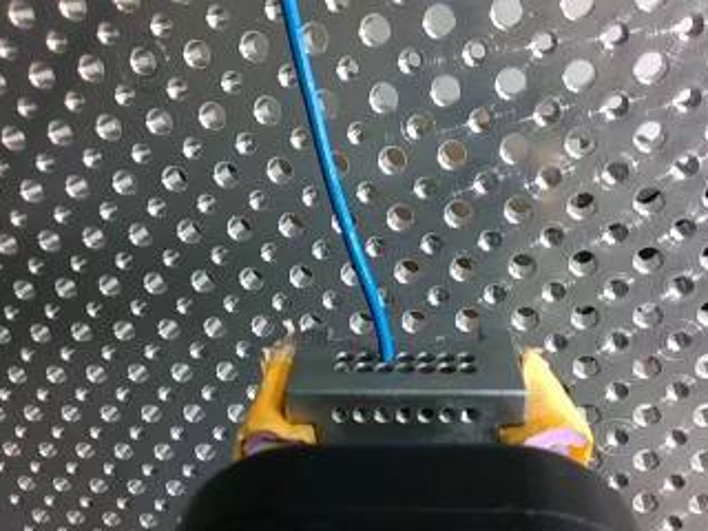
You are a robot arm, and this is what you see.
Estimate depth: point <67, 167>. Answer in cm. Close to 25.3 centimetres.
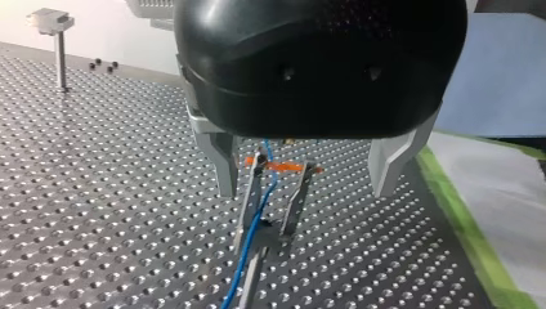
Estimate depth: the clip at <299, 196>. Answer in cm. Close to 20.4 centimetres.
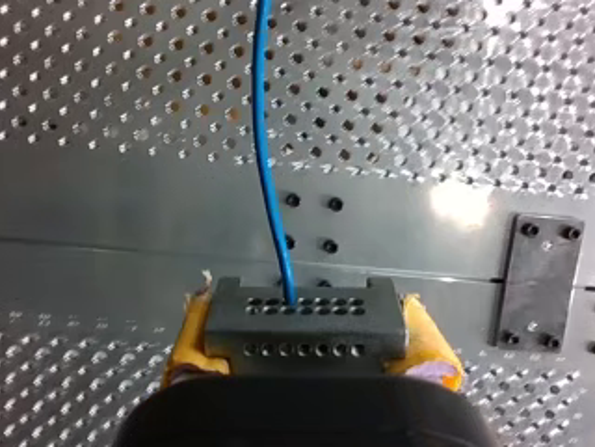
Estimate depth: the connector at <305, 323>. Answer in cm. Close to 11.0 centimetres.
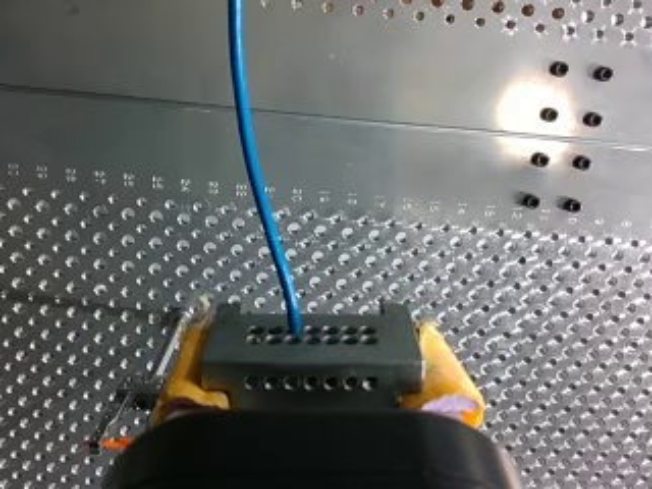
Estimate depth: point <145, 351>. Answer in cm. Close to 47.2 centimetres.
